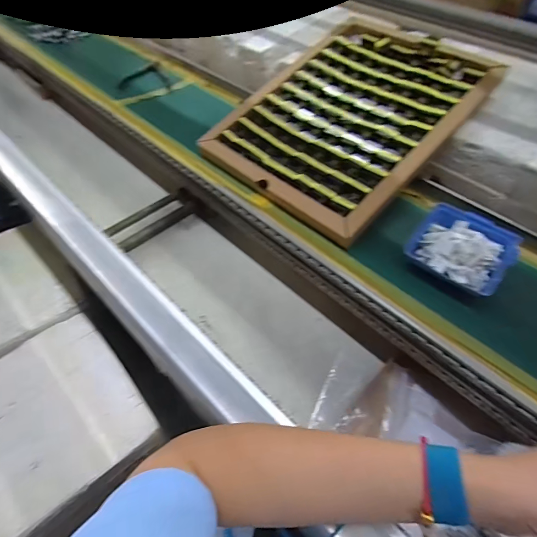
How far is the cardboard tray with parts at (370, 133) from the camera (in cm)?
53.6
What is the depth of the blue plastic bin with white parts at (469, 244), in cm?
42.0
